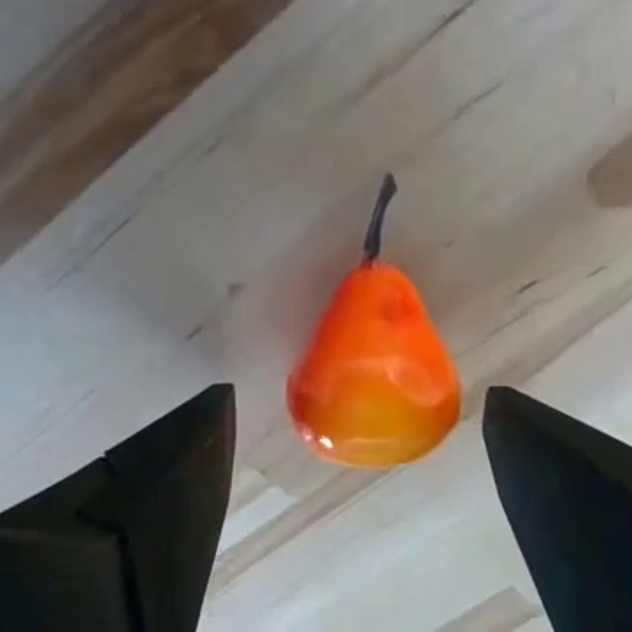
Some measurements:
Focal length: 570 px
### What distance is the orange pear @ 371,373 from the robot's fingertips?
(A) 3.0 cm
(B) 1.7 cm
B

